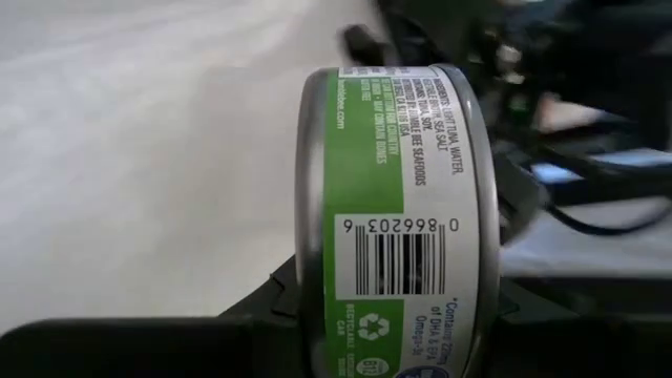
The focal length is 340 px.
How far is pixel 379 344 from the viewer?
0.199ft

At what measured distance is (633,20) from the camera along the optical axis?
0.515 ft

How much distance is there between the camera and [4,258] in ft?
0.505

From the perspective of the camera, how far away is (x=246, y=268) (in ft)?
0.832

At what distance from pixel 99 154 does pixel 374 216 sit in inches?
7.65

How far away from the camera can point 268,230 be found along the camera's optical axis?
0.906 ft

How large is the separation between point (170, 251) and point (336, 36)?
304 millimetres

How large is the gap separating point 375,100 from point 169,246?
0.629 ft

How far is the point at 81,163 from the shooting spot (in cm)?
18.2

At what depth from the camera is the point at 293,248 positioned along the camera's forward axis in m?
0.294

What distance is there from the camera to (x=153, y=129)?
215 millimetres

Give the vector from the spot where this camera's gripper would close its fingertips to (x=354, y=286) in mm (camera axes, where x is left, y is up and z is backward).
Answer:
(8, 3, 52)

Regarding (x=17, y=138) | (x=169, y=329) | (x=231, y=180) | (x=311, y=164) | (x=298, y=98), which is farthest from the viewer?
(x=298, y=98)

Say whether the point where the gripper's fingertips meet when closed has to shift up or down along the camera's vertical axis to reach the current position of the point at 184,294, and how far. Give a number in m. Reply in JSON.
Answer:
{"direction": "down", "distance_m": 0.046}

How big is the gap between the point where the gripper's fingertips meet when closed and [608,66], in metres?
0.155

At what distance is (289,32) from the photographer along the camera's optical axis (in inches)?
13.04

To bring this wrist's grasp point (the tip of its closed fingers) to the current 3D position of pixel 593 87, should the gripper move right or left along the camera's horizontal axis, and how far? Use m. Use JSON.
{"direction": "right", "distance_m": 0.121}

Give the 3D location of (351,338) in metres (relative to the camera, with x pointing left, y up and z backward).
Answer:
(-0.002, -0.026, -0.060)

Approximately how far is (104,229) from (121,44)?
11.3 cm

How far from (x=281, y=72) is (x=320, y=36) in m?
0.088

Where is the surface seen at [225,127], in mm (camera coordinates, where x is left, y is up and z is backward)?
(86, 49, -258)

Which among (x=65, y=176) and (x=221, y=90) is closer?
(x=65, y=176)

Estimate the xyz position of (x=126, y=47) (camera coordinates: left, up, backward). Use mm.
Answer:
(132, 90, -209)

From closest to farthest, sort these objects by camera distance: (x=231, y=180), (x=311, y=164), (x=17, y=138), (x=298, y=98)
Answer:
(x=311, y=164) → (x=17, y=138) → (x=231, y=180) → (x=298, y=98)

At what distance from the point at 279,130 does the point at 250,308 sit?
255 mm

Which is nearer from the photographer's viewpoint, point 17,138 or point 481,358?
point 481,358

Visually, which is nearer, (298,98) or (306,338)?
(306,338)
